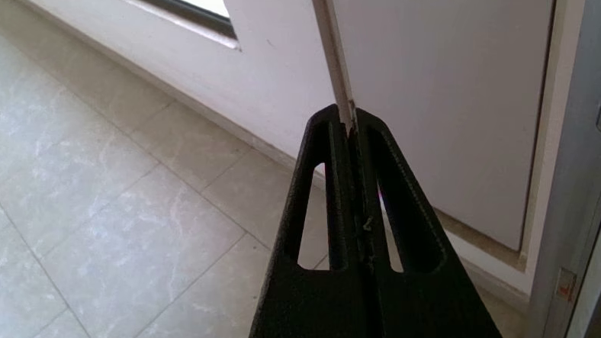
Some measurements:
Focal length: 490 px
Compute the depth of the surface at (249, 48) in camera coordinates. (Unit: feet) Use a full sentence.
Answer:
The distance from the camera to the surface at (249, 48) is 5.0 feet.
Compute the depth of the surface at (209, 185) in camera coordinates. (Unit: feet) Use a full sentence.
Answer:
The distance from the camera to the surface at (209, 185) is 6.5 feet.
Compute the depth of the surface at (31, 110) in camera coordinates. (Unit: feet) Use a full sentence.
Answer:
The distance from the camera to the surface at (31, 110) is 8.8 feet.
Compute the depth of the surface at (588, 329) in camera coordinates. (Unit: feet) Use a full sentence.
Answer:
The distance from the camera to the surface at (588, 329) is 0.8 feet.
Compute the depth of the surface at (10, 113) in camera coordinates. (Unit: feet) Use a full sentence.
Answer:
The distance from the camera to the surface at (10, 113) is 8.9 feet.
Compute the depth of the surface at (217, 209) in camera coordinates. (Unit: feet) Use a full sentence.
Answer:
The distance from the camera to the surface at (217, 209) is 6.2 feet.
Quick one: depth of the surface at (131, 168)? (Unit: feet) Tell me briefly.
Answer:
The depth of the surface at (131, 168) is 7.1 feet.
How much is the distance from the surface at (588, 329) to the surface at (217, 209)? (Unit: feet) Use a full sentence.
Answer:
In the real scene, the surface at (588, 329) and the surface at (217, 209) are separated by 5.6 feet, point to point.
